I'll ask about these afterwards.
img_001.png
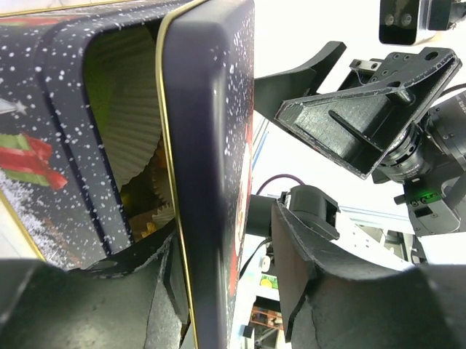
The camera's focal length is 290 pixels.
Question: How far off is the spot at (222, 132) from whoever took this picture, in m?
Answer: 0.084

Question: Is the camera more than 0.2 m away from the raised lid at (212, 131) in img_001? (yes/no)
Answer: no

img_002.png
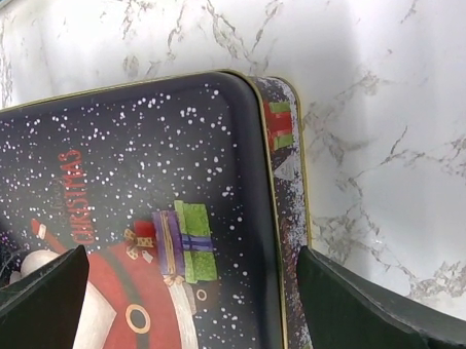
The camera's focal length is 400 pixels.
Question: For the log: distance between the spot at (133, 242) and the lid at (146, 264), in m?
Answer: 0.010

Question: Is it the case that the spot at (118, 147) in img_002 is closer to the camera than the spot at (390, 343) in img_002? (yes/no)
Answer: no

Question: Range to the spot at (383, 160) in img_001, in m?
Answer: 0.264

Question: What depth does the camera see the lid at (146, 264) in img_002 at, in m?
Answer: 0.158

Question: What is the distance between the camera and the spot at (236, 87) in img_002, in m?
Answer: 0.132

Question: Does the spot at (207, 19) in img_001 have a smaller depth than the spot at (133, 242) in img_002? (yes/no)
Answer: yes

